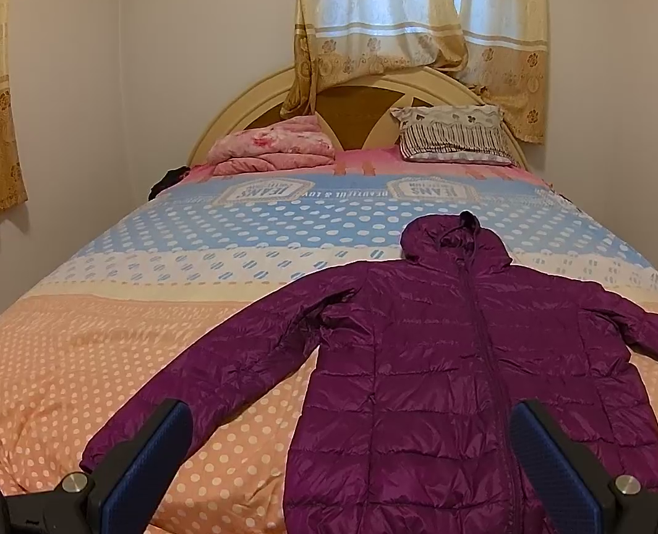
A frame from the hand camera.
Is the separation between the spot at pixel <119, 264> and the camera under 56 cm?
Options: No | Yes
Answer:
No
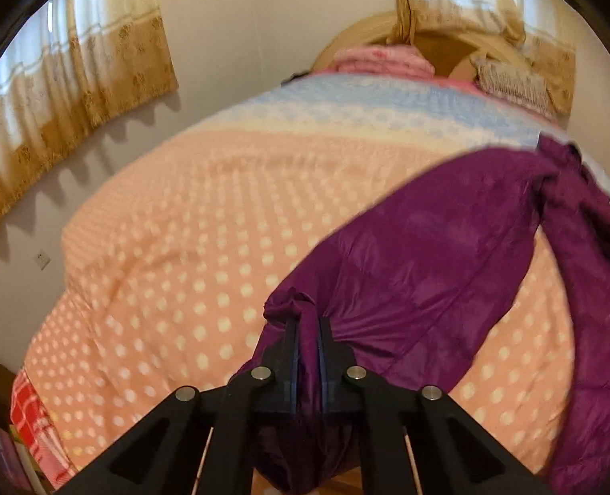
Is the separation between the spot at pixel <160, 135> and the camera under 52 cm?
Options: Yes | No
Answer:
No
